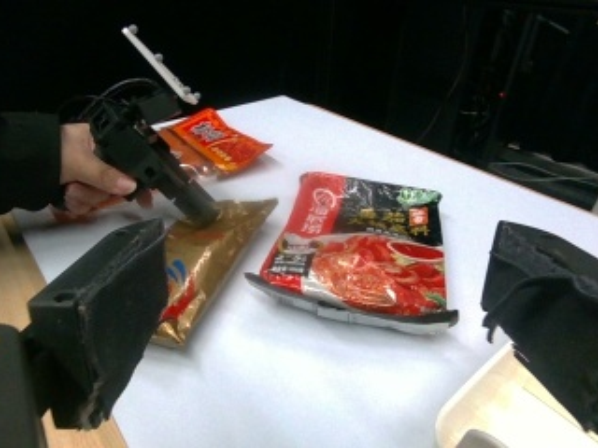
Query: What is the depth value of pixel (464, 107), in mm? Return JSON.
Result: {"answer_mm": 1717}
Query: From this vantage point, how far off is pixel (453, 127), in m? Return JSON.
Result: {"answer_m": 1.664}
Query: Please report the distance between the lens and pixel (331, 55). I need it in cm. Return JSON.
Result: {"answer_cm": 160.3}
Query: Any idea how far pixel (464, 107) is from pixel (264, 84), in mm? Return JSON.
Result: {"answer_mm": 841}
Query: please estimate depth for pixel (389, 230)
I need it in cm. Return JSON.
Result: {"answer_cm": 37.8}
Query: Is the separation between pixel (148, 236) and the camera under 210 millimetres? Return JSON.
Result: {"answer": true}
